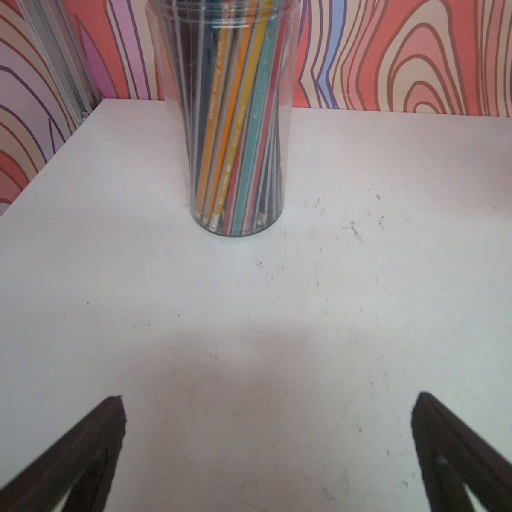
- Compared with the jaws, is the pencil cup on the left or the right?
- left
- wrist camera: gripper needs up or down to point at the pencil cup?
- up
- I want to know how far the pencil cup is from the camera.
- ~14.1 cm
